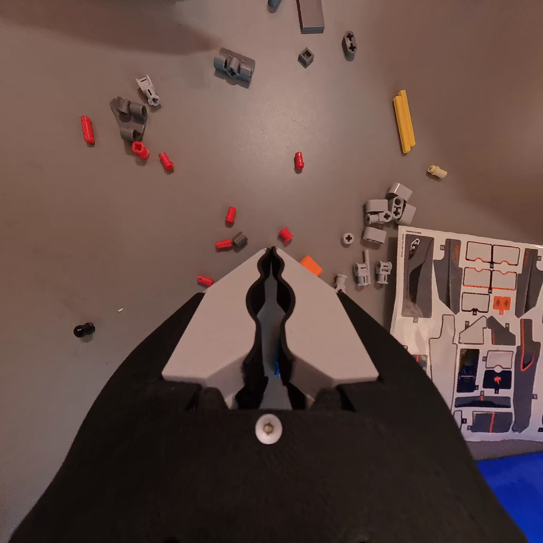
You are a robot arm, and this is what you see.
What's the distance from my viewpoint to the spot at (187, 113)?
Close to 15.1 cm.
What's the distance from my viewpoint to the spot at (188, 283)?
Close to 15.0 cm.
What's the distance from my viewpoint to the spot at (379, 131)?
Close to 16.5 cm.
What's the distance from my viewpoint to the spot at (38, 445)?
Close to 14.0 cm.
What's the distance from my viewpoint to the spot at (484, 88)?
Close to 17.3 cm.
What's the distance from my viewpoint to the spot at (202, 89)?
Close to 15.2 cm.
